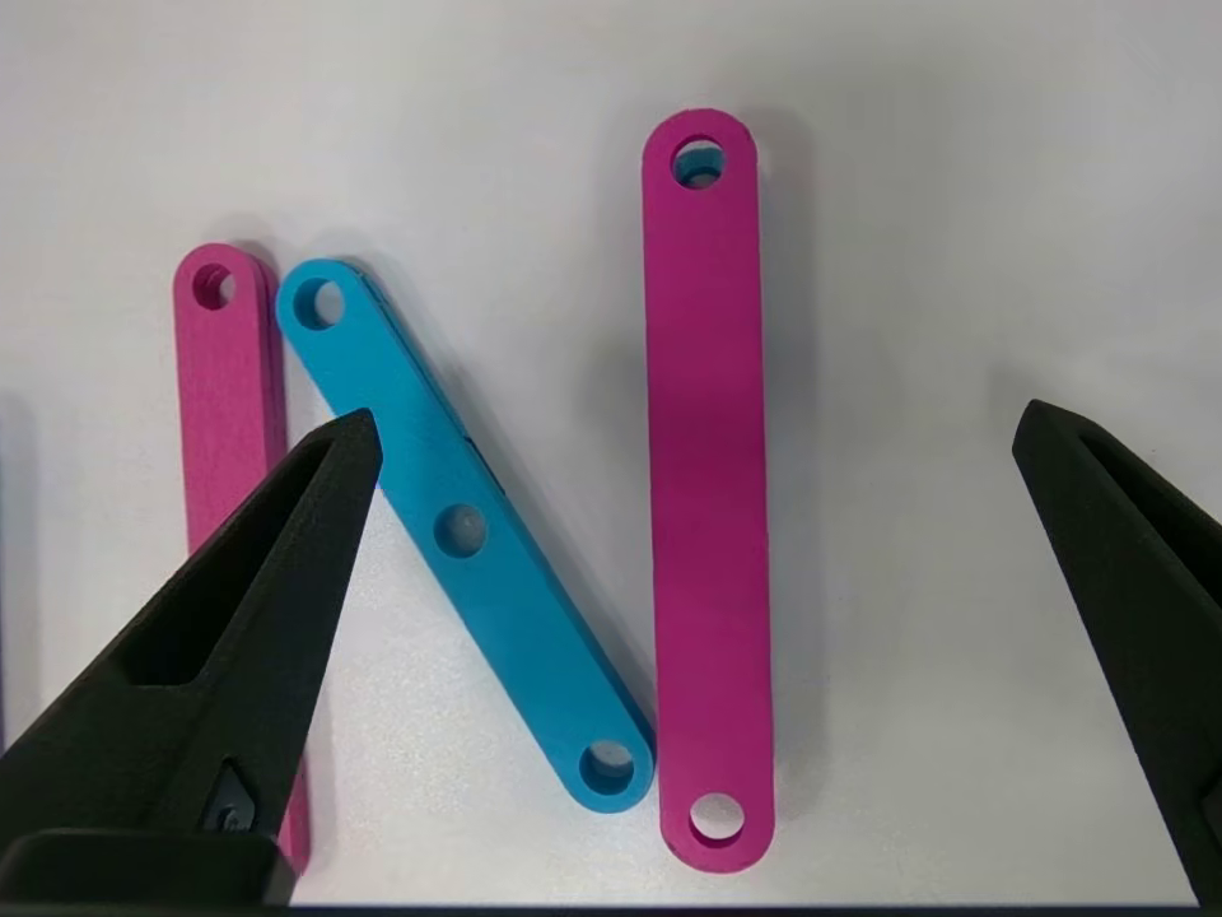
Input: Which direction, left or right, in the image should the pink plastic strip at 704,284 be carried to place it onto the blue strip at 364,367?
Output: left
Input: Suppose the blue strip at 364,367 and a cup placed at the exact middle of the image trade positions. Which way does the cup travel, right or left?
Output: left
